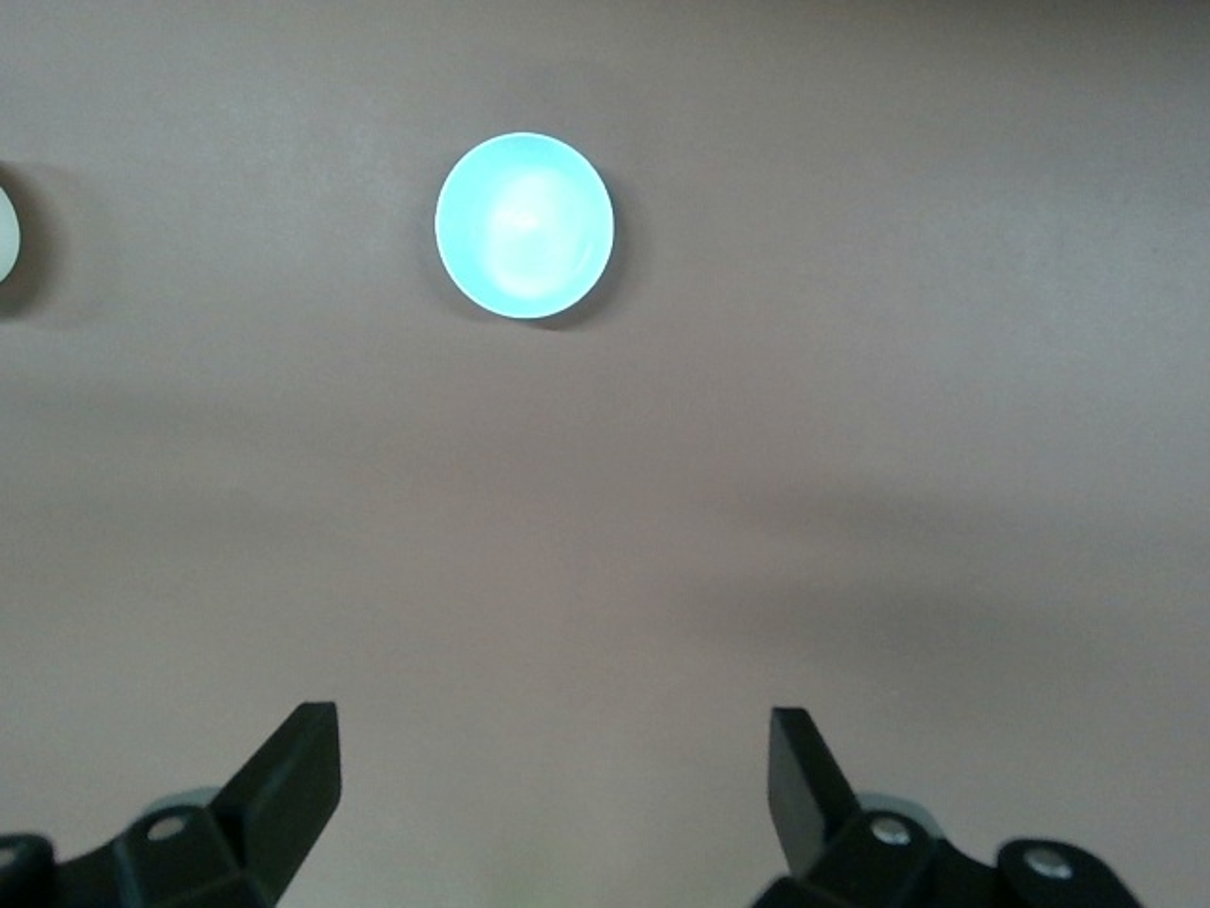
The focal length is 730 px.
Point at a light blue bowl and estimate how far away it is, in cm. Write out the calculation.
Location: (522, 203)
Edge pixels: (459, 160), (589, 290)
Apparent size = √((589 - 459)² + (290 - 160)²) = 184 px
Real size ≈ 12.2 cm
Depth = focal length × real size / apparent size = 730 × 12.2 / 184 = 48.4 cm
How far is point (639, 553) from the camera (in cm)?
57.7
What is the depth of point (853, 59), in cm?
50.7
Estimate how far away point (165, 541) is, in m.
0.583
